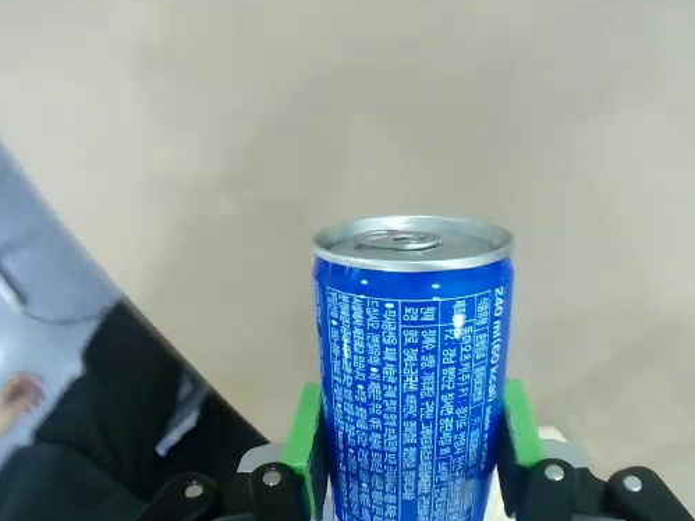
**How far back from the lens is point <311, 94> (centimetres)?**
37.2 cm

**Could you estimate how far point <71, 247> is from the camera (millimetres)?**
1526 mm

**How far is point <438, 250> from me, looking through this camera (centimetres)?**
11.1 cm

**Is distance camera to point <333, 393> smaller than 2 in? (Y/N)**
N

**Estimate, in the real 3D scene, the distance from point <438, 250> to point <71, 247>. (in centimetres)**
170.4 cm

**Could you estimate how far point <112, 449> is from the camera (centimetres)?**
66.5 cm

